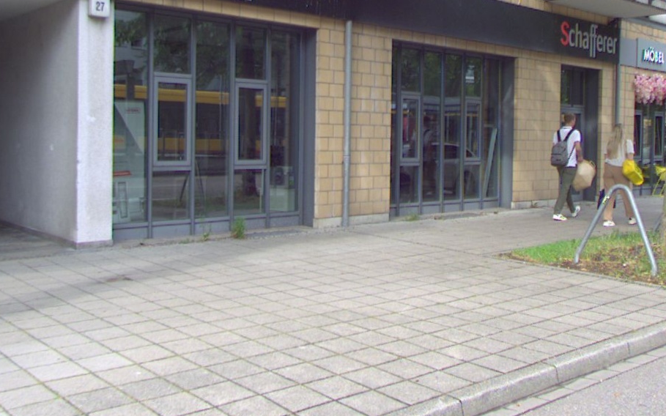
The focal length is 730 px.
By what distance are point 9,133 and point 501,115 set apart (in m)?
9.30

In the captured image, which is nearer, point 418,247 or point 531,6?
point 418,247

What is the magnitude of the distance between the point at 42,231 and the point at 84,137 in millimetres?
1648

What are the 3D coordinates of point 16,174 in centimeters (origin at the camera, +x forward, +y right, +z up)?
(1026, -454, 45)

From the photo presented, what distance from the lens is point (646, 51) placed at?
58.6ft

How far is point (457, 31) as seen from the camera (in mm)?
12895

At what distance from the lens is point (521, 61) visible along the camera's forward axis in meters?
14.5

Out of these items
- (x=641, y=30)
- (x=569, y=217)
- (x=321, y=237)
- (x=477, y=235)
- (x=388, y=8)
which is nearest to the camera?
(x=321, y=237)

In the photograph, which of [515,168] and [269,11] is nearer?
[269,11]

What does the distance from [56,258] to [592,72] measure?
13.3 m

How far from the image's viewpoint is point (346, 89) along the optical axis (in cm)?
1125

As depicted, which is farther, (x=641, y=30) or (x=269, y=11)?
(x=641, y=30)

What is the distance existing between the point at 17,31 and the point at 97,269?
440 centimetres

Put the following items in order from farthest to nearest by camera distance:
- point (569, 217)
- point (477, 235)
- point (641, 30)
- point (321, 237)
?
point (641, 30), point (569, 217), point (477, 235), point (321, 237)

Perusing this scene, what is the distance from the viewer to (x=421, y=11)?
12094mm

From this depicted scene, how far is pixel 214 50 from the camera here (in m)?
19.6

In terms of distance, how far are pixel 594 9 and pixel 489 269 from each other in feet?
34.2

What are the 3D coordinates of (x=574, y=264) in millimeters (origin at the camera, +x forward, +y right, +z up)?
(8732, 2830, -620)

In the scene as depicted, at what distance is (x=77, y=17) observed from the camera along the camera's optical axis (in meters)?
8.49

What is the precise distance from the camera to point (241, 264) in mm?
7962

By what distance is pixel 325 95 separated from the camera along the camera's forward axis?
1108cm

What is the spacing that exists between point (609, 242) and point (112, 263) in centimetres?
653

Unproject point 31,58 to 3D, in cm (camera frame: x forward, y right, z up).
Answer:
(966, -411, 195)
